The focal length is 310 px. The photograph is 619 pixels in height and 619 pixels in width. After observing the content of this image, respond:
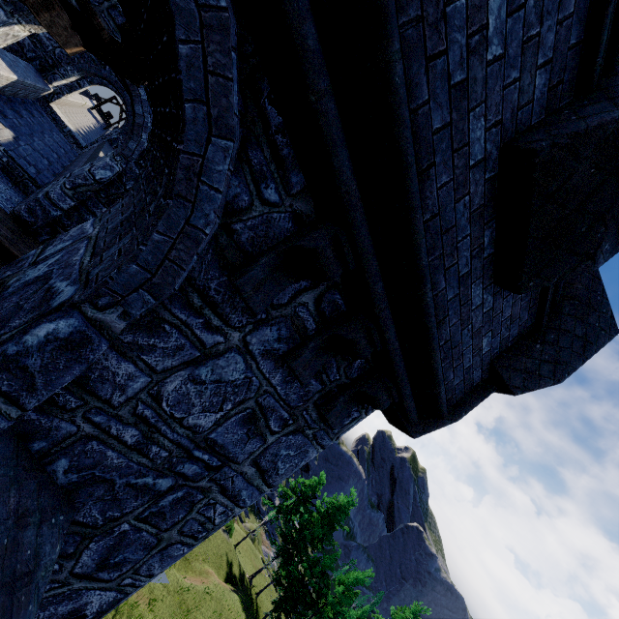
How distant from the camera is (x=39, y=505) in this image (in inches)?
86.5

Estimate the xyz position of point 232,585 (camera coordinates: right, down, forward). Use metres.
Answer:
(-6.93, 24.87, 27.88)

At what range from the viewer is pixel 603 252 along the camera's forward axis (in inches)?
106

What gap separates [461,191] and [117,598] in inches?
217

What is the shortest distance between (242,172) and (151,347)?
1402mm

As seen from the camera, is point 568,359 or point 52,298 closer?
point 52,298

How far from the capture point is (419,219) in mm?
2137

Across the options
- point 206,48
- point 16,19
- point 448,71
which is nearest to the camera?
point 206,48

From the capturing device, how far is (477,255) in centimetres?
275

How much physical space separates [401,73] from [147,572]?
17.3ft

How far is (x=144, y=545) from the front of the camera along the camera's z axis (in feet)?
11.0

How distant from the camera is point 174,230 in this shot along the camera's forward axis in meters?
1.89

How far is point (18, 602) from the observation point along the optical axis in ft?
6.05

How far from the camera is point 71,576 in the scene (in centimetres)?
305

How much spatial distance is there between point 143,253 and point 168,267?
16 centimetres

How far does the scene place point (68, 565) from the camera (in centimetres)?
295

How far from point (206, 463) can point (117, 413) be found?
3.81 feet

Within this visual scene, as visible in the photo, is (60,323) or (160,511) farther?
(160,511)

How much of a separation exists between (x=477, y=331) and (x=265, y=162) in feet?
9.30

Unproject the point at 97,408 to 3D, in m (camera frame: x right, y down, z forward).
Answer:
(-1.59, 0.74, 2.31)

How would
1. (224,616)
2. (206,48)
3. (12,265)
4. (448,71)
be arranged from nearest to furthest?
(206,48), (448,71), (12,265), (224,616)

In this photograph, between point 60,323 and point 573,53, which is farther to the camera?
point 573,53

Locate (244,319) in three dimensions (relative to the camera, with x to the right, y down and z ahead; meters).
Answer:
(-0.53, 0.08, 2.53)
